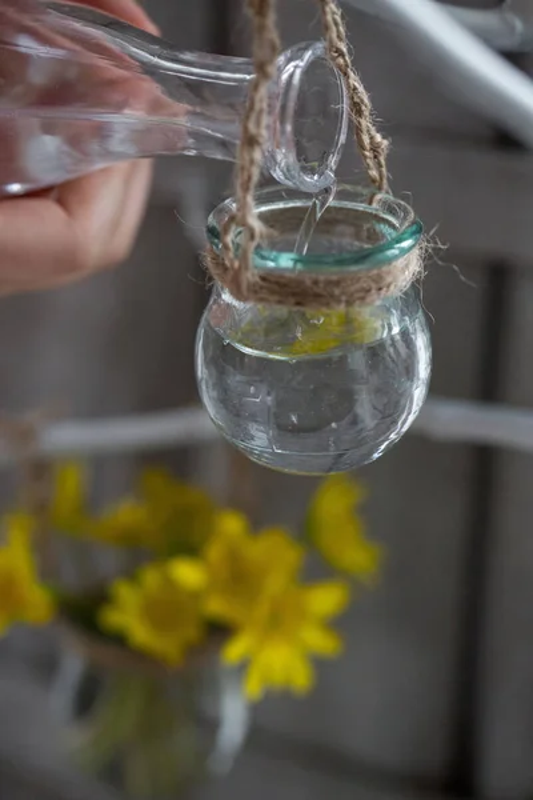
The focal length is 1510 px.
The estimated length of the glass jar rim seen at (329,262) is 0.055 m.
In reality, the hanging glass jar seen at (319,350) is 0.074 m wide.
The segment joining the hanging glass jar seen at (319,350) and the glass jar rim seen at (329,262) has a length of 0.027 m.
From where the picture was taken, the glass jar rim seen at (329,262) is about 0.365 m away.
